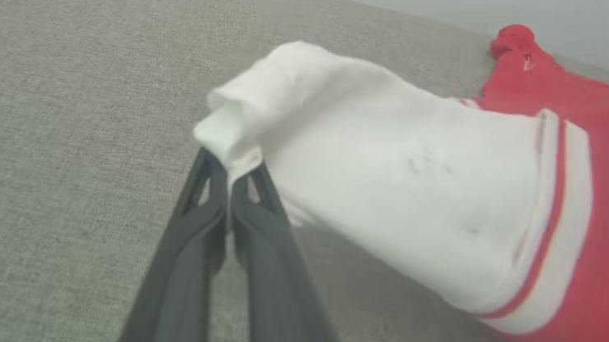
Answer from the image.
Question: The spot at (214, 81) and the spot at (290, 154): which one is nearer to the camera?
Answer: The spot at (290, 154)

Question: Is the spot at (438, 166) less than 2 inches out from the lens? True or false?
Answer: False

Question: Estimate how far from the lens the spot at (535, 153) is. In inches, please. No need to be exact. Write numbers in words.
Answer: Five inches

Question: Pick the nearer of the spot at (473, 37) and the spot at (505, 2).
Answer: The spot at (473, 37)

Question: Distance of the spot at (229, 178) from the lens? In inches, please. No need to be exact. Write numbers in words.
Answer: Three inches

